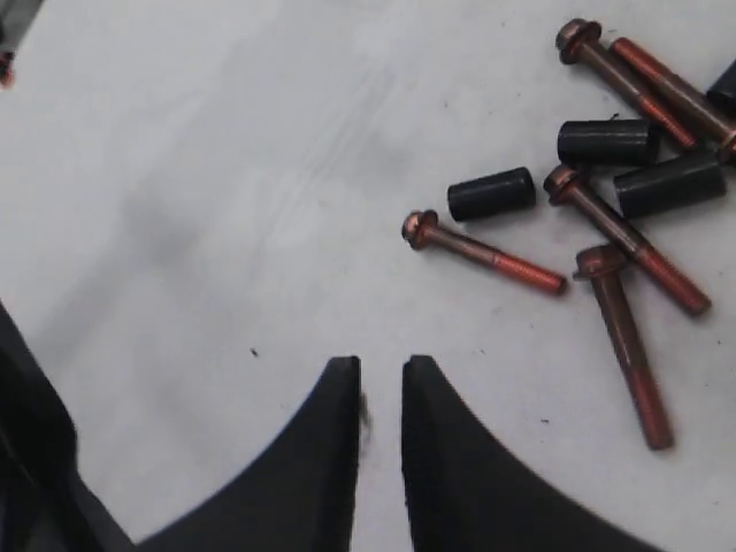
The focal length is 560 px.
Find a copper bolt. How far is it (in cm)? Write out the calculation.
Pixel: (599, 263)
Edges: (595, 248), (647, 444)
Span in the image = √((647 - 595)² + (444 - 248)²) = 203 px
Real span ≈ 7.4 cm
Depth = focal length × real span / span in the image = 560 × 7.4 / 203 = 20.4 cm
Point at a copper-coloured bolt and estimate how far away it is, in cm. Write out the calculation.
Pixel: (422, 230)
Edges: (403, 223), (564, 276)
Span in the image = √((564 - 403)² + (276 - 223)²) = 169 px
Real span ≈ 8.1 cm
Depth = focal length × real span / span in the image = 560 × 8.1 / 169 = 26.8 cm
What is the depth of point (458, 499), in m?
0.074
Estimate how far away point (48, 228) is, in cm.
45.9
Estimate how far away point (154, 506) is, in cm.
31.3
